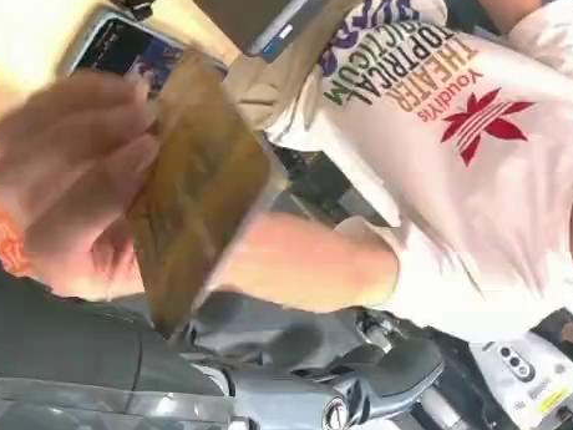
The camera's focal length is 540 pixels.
Prompt: How far from the camera would you say point column 289, row 117 is? In cm, please. No need to be exact.
Response: 97 cm

Prompt: How far from the camera would you say point column 325, row 114 is? In cm, please. No need to be exact.
Response: 90 cm

Prompt: How far from the camera would you say point column 314, row 75 is? In cm, please. No need to be exact.
Response: 93 cm

Prompt: How far from the camera would you say point column 390, row 122 is? In cm, please. No need to be exact.
Response: 81 cm

Prompt: How far from the camera would you say point column 371, row 82 is? In cm, please. No need to be exact.
Response: 84 cm

